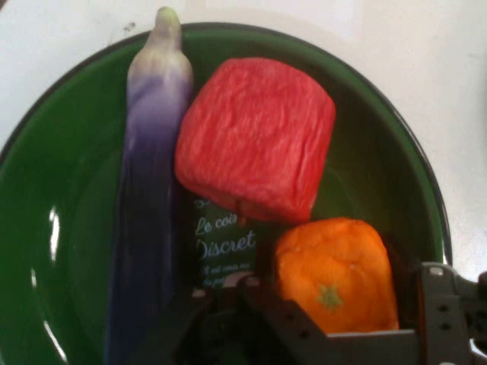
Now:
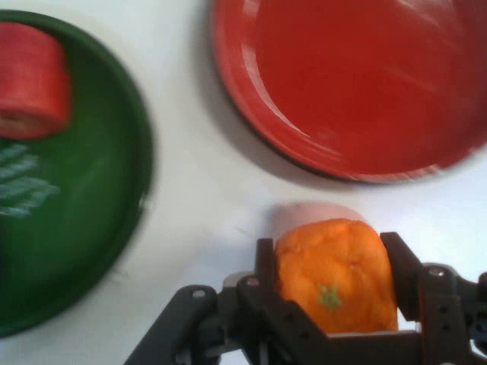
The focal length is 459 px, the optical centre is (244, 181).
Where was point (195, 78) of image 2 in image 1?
out of view
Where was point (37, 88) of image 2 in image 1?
[309, 168]
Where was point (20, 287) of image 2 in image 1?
out of view
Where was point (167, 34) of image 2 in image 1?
[472, 94]
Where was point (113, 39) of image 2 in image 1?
[393, 93]
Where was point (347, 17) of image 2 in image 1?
out of view
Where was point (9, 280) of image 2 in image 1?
out of view
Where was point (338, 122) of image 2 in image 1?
out of view
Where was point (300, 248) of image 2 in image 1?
moved
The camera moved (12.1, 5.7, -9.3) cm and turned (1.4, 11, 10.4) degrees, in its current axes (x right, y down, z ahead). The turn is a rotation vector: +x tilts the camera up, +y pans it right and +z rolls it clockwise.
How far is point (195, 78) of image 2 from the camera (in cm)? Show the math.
Match in image 1: out of view, so can't triangulate
Depth ≈ 35.1 cm
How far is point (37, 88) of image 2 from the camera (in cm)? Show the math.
Match in image 1: (309, 168)
Lens distortion: small
With the camera's turn undone = (309, 168) rotated by (-1.4, -11, -10.4) degrees = (219, 176)
Shift in x = 219 − 37 = 182 px
Pixels from centre = 219 − 244 = -25 px
Depth = (focal length × move right − pixels from centre × move ahead) ÷ shift = (459 × 12.1 − (-25) × (-9.3)) ÷ 182 = (5553.9 − 232.5) ÷ 182 = 5321.4 ÷ 182 = 29.2 cm
